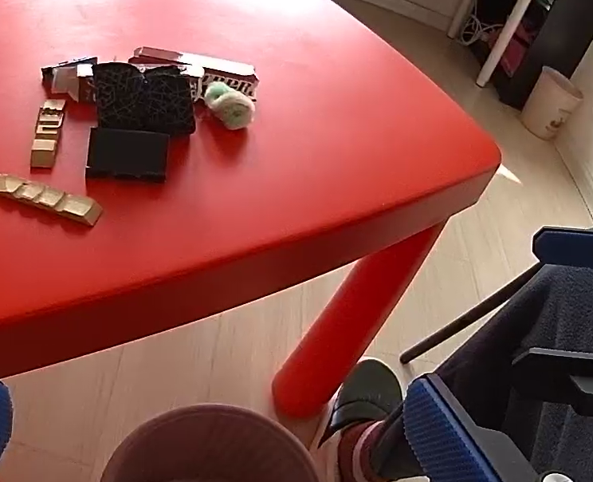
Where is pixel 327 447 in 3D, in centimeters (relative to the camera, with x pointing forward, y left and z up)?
(60.0, -4.7, -26.6)

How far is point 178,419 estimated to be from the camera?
42.4 cm

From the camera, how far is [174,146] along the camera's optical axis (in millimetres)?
255

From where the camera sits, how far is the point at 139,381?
63.8 centimetres

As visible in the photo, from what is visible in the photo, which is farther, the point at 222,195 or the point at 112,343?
the point at 222,195

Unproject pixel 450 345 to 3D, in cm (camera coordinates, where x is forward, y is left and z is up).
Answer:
(86.6, -29.0, -19.0)

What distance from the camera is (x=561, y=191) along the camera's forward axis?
1.475 m

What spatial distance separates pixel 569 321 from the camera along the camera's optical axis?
0.287 meters

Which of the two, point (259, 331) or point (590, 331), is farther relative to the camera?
point (259, 331)

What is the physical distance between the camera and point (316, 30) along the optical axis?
0.422 metres

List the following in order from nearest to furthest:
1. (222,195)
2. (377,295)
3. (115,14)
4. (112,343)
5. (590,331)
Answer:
(112,343)
(222,195)
(590,331)
(115,14)
(377,295)

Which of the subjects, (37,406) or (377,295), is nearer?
(377,295)

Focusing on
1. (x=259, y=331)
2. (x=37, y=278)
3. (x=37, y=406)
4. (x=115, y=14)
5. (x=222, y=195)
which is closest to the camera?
(x=37, y=278)

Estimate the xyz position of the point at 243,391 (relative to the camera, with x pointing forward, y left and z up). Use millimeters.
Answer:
(684, 72, -217)

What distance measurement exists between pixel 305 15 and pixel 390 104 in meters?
0.149

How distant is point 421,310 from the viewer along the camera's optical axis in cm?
91.2

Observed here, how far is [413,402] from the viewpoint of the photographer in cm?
11.3

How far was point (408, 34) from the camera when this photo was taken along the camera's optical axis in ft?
6.275

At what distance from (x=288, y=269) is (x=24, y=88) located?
0.190 m

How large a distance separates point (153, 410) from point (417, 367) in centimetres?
44.6

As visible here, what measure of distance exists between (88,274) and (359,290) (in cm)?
35.2

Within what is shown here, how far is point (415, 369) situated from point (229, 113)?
2.156 ft
